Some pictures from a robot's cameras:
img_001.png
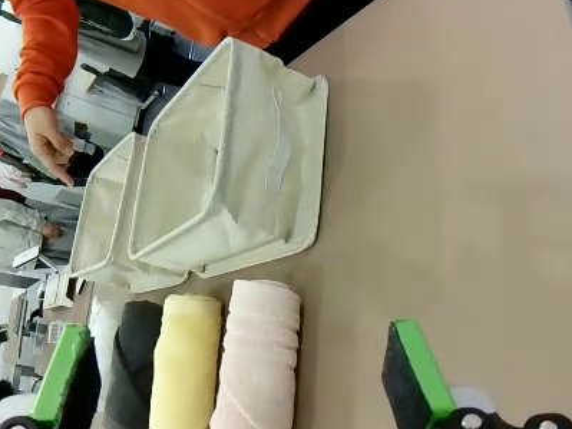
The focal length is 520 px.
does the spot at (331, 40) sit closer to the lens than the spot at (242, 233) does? No.
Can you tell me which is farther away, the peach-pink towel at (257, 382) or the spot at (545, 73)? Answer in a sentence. That would be the peach-pink towel at (257, 382).
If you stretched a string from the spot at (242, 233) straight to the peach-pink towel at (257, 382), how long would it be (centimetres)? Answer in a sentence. My estimate is 15.1 centimeters.
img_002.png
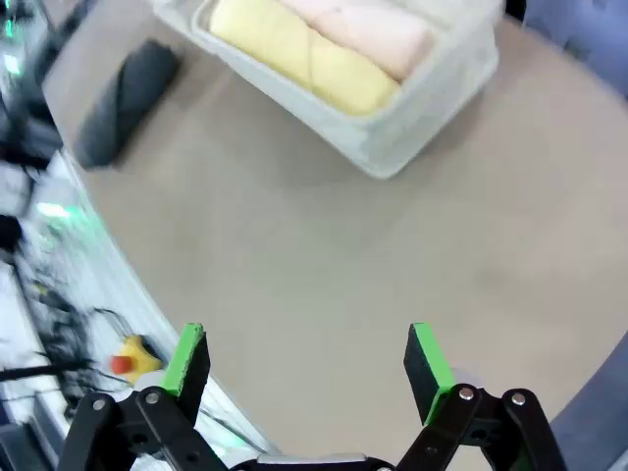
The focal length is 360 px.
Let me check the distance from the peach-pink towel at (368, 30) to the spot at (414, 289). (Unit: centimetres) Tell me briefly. Best guess: 27.0 centimeters.
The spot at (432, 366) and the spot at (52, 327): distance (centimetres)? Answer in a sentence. They're about 104.4 centimeters apart.
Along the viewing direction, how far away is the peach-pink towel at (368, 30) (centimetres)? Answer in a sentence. I'd say 31.4 centimeters.
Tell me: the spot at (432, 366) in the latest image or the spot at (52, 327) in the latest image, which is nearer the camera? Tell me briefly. The spot at (432, 366) in the latest image.
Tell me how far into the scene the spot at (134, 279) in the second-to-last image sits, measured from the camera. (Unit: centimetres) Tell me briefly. Roughly 89.3 centimeters from the viewpoint.
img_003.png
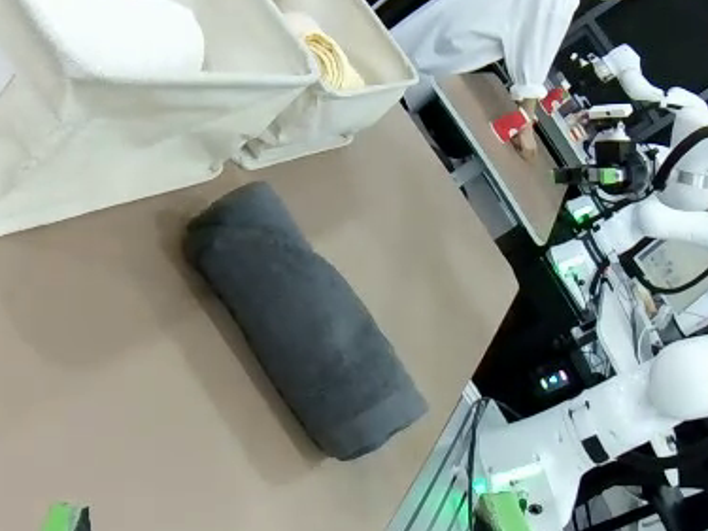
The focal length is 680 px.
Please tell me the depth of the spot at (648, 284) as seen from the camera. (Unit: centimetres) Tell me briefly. Somewhere near 278.8 centimeters.
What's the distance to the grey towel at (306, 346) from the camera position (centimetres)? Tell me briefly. 46.3 centimeters.
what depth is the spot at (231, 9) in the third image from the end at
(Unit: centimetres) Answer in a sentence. The depth is 73.9 centimeters.
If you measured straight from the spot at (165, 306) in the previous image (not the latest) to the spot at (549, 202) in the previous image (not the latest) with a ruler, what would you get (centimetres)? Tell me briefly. Just about 49.3 centimeters.
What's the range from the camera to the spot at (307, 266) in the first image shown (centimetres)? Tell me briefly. Roughly 55.5 centimeters from the viewpoint.
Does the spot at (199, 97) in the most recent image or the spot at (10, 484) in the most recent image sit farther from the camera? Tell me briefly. The spot at (199, 97) in the most recent image.
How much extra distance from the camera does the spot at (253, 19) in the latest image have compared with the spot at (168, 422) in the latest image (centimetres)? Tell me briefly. 14.0 centimeters more distance.
